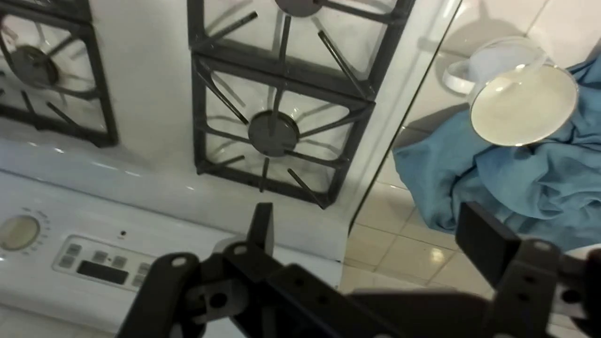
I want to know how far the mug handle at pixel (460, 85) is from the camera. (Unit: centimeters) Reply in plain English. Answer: From where the picture was taken, the mug handle at pixel (460, 85) is about 33.6 centimeters away.
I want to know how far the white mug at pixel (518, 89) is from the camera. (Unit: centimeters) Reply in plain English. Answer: From where the picture was taken, the white mug at pixel (518, 89) is about 36.7 centimeters away.
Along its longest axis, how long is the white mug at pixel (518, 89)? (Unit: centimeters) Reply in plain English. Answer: The span of the white mug at pixel (518, 89) along its longest direction is 11.3 centimeters.
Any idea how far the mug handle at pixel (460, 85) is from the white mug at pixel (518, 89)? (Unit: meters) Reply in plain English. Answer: The straight-line distance between the mug handle at pixel (460, 85) and the white mug at pixel (518, 89) is 0.082 meters.
